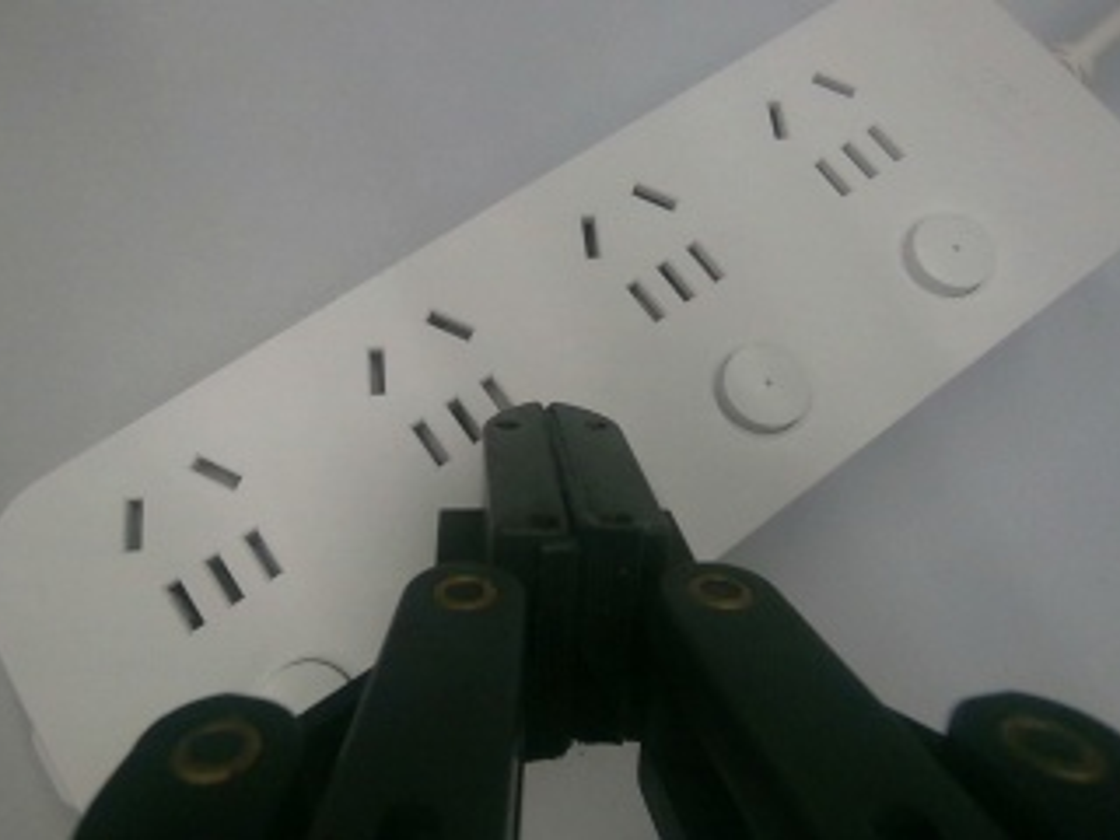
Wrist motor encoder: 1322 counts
1. I need the width of the round button @ (761, 386).
Width-wise, the round button @ (761, 386) comes in at 1.4 cm.
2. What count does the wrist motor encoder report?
The wrist motor encoder reports 1322 counts.
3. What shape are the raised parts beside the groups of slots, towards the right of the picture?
Round
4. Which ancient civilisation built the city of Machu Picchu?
The Inca
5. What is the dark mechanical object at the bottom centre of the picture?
A robot gripper
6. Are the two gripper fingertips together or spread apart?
Together
